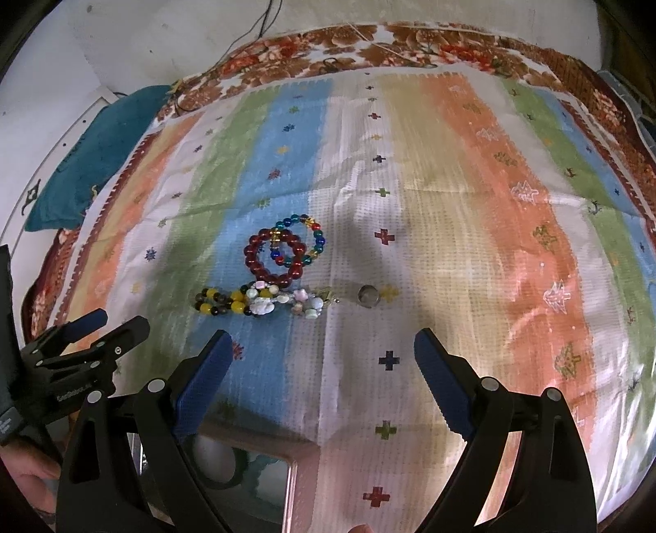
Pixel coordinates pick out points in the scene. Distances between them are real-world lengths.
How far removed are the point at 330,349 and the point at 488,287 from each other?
15.4cm

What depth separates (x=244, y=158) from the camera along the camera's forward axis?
36.2 cm

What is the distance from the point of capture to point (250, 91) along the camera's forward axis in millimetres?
508

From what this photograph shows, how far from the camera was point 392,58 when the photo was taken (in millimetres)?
454

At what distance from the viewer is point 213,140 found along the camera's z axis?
41.4 cm

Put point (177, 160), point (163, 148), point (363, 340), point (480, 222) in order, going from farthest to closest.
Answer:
point (163, 148) > point (177, 160) > point (480, 222) > point (363, 340)

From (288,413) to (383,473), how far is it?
0.094m

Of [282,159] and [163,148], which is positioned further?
[163,148]

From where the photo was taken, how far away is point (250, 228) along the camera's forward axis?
0.286 meters

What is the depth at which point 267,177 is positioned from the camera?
0.325 m

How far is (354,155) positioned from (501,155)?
0.216m

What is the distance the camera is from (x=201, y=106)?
559 mm

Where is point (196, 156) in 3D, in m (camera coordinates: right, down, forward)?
(-0.252, -0.214, 0.403)

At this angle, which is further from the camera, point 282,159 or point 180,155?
point 180,155

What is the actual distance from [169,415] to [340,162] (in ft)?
1.023

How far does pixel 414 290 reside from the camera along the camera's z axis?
0.210m

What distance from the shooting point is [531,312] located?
0.178 m

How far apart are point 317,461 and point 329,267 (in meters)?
0.175

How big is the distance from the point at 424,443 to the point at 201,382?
0.164 m

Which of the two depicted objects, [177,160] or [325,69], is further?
[325,69]

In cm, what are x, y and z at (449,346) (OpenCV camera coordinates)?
(10.0, 6.4, 18.3)

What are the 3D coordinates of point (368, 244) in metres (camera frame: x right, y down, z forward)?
(0.039, -0.022, 0.238)

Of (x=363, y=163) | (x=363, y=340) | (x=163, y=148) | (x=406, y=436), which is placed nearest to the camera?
(x=406, y=436)
